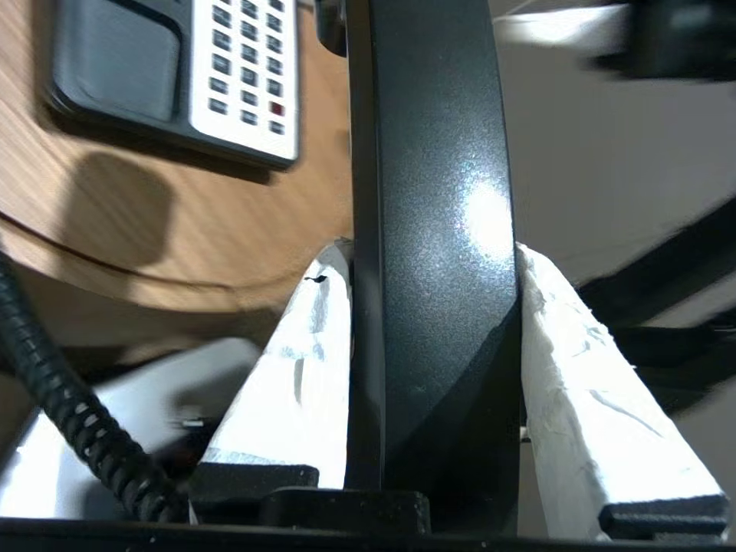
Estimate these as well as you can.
I want to know how far the spot at pixel <445, 151> is from the handset seen at <430, 152>. (Unit: centimetres)
0.3 cm
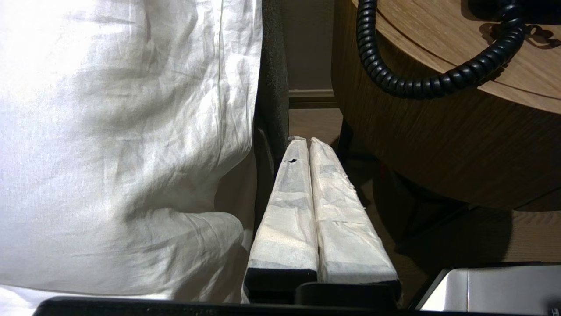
I want to know how far the spot at pixel <324, 120> is from the spot at pixel <506, 16>.
a) 131.7 cm b) 74.3 cm
b)
